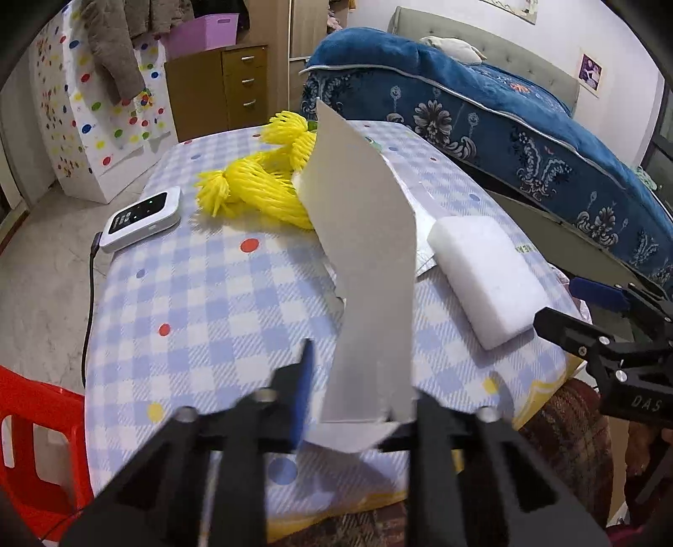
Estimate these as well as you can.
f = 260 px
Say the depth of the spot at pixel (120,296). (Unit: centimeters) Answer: I'd say 15.5 centimeters.
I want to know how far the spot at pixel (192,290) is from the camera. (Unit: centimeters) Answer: Estimated at 16.5 centimeters.
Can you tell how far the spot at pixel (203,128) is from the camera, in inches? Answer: Its depth is about 45.1 inches.
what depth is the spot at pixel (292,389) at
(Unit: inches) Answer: I'd say 3.3 inches.
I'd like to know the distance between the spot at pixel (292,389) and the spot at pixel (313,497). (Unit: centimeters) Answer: Somewhere around 7.1 centimeters.
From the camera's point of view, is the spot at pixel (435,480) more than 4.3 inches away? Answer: nope
